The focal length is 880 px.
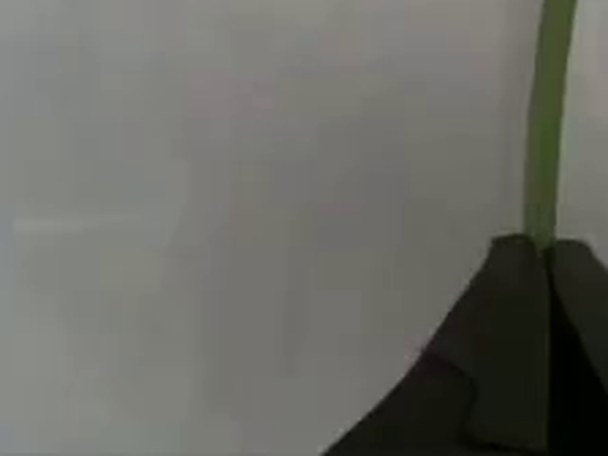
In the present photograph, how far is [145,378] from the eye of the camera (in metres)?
0.135

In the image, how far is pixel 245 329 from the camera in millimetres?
130

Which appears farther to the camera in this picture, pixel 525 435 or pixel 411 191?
pixel 411 191

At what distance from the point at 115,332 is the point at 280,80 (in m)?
0.044

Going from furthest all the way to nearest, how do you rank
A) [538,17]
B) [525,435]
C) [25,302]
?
[25,302] → [538,17] → [525,435]

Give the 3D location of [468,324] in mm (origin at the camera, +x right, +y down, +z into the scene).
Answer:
(15, 9, 80)

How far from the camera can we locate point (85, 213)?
135 millimetres

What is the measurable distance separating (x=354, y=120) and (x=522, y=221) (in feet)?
0.089

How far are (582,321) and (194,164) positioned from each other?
68 mm

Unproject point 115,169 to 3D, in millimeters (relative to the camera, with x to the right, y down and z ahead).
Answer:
(-27, -9, 133)

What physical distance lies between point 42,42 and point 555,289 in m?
0.086

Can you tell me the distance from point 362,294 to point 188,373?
2.8 cm

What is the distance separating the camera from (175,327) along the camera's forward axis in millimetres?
133

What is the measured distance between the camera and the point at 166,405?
135mm

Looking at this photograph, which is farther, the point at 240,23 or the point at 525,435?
the point at 240,23

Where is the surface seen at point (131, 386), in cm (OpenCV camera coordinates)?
(-2.4, 2.3, 13.6)

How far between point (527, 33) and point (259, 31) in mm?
38

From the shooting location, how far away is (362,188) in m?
0.123

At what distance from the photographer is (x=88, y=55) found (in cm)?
13.3

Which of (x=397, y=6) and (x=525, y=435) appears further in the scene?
(x=397, y=6)

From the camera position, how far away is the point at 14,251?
0.456ft

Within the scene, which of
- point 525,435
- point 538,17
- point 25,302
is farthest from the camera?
point 25,302

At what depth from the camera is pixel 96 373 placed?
0.137 metres
